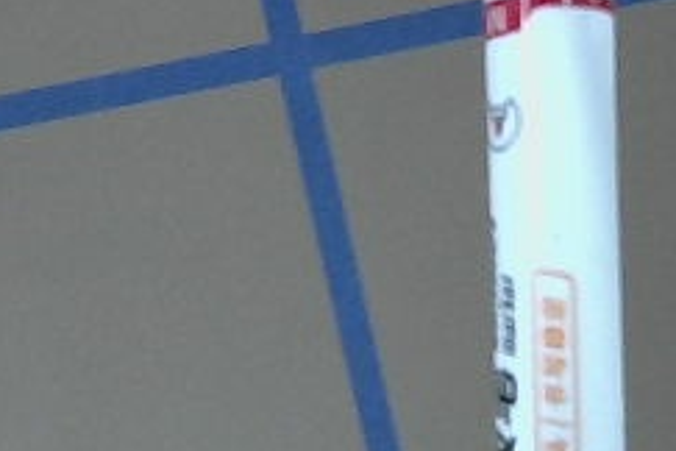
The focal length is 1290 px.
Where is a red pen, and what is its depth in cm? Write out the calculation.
Position in the image: (552, 418)
Edges: (499, 390), (624, 385)
Apparent span = √((624 - 499)² + (390 - 385)²) = 125 px
Actual span ≈ 1.4 cm
Depth = focal length · actual span / apparent span = 1290 · 1.4 / 125 = 14.4 cm
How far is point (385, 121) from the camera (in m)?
0.364
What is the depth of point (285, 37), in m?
0.363
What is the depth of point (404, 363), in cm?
37.3
